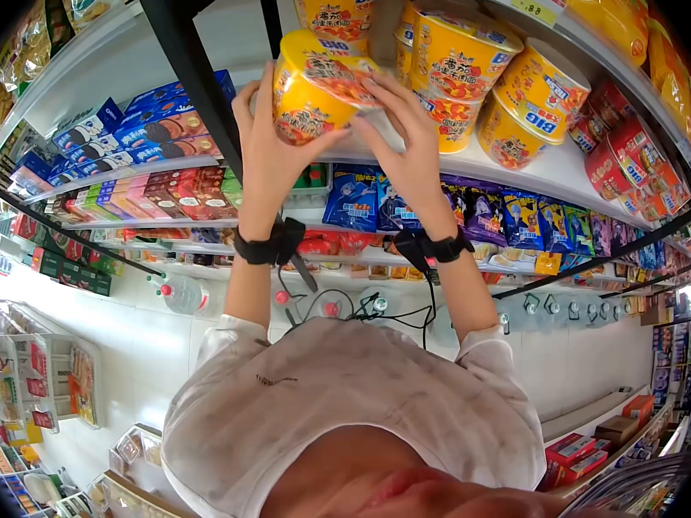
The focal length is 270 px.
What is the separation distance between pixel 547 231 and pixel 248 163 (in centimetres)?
78.0

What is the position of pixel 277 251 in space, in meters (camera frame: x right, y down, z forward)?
(-0.090, -0.010, 0.344)

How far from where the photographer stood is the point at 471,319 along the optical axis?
36.5 centimetres

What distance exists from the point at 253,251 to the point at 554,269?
3.970 ft

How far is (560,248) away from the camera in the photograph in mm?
598

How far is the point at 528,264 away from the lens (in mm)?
914

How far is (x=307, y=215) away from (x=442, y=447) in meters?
0.599

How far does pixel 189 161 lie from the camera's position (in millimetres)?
386

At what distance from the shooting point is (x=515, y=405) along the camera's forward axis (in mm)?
216

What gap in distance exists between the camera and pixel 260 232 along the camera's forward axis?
1.027 feet

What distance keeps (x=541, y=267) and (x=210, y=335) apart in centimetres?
119.1

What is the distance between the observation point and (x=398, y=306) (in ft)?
4.376

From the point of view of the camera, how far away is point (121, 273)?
166.6 centimetres

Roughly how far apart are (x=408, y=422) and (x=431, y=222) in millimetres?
229

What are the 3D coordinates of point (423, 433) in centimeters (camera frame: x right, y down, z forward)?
(7.2, 15.9, 19.7)

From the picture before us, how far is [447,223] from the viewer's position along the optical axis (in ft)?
1.033

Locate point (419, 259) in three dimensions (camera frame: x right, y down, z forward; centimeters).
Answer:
(10.9, 0.0, 37.8)
